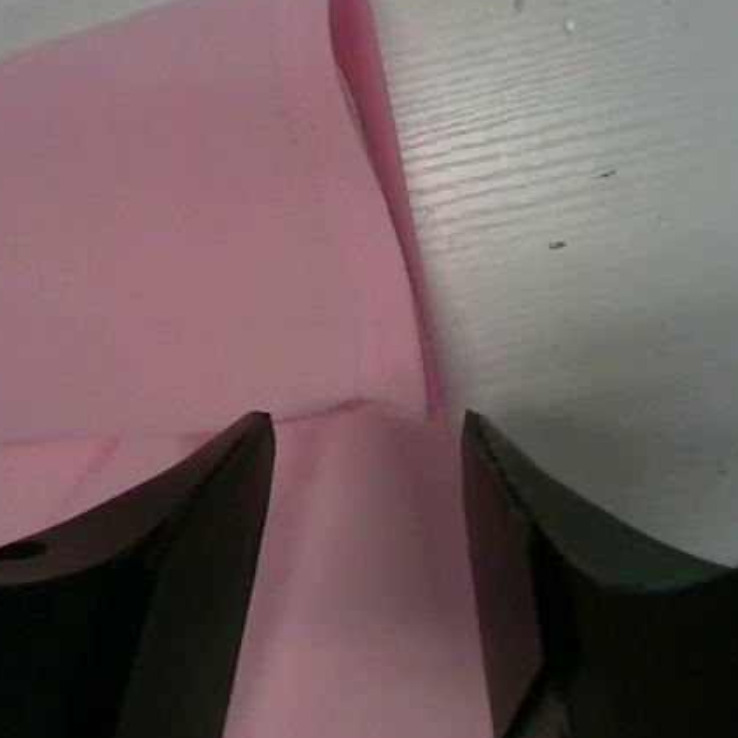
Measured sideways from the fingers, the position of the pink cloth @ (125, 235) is 7.5 cm to the left.
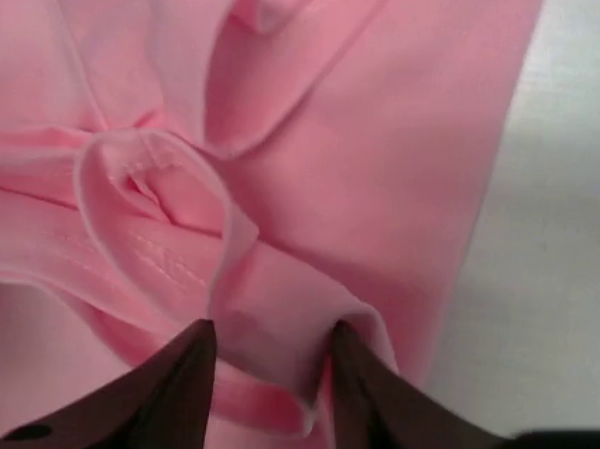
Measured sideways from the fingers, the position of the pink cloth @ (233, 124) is 1.4 cm to the left.
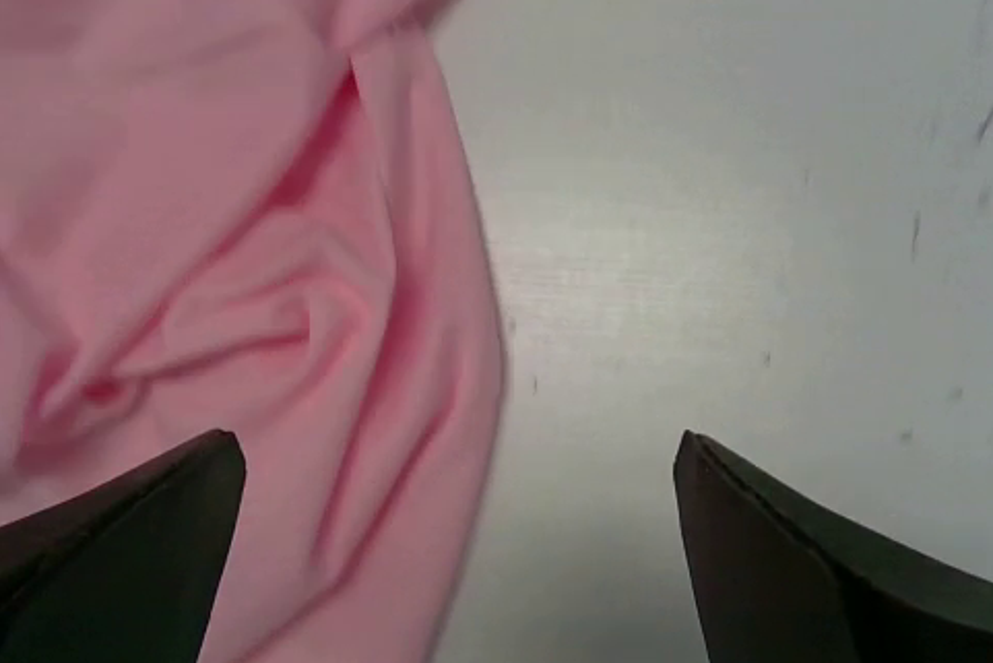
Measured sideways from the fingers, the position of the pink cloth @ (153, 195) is 13.3 cm to the left.
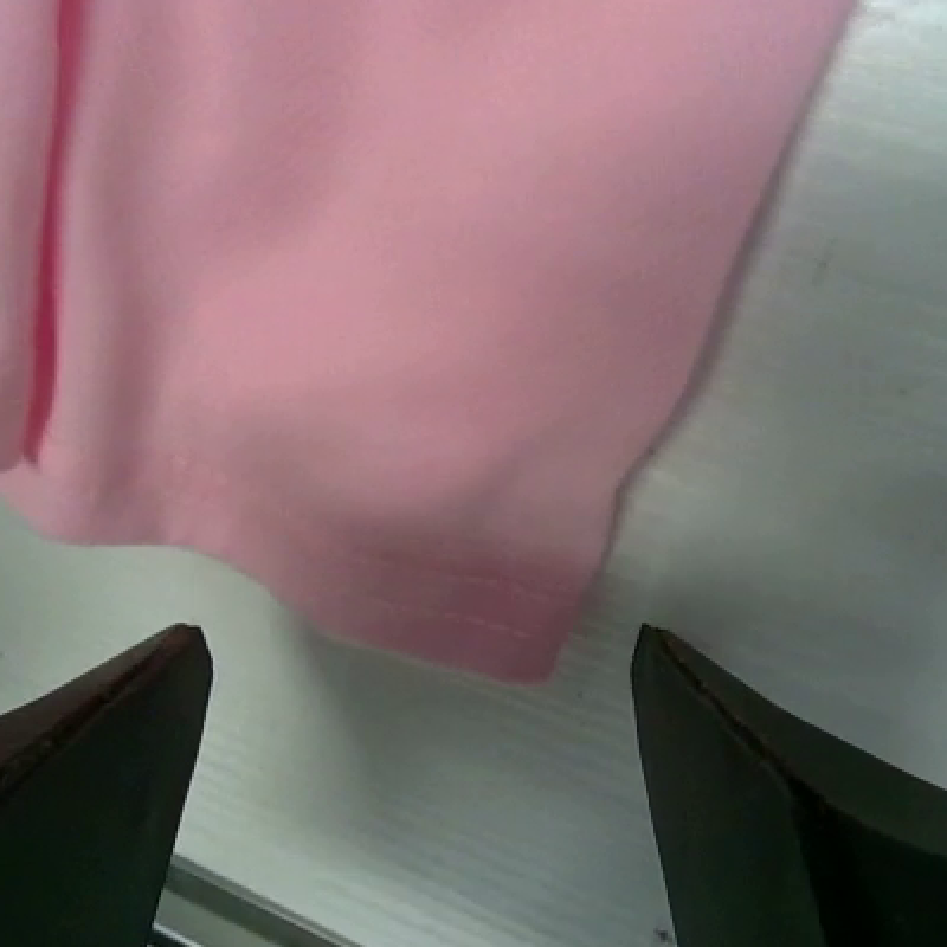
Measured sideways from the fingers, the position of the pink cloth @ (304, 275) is 1.8 cm to the left.
